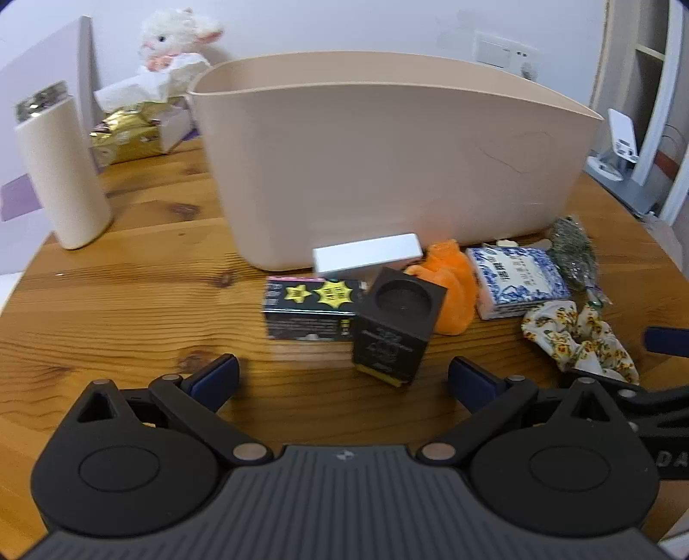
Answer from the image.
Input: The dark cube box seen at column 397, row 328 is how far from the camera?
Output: 12.5 centimetres
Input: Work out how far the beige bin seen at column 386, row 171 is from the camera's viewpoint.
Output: 15.6 centimetres
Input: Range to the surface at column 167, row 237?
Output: 24.1 centimetres
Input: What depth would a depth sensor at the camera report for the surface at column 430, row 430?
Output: 13.8 centimetres
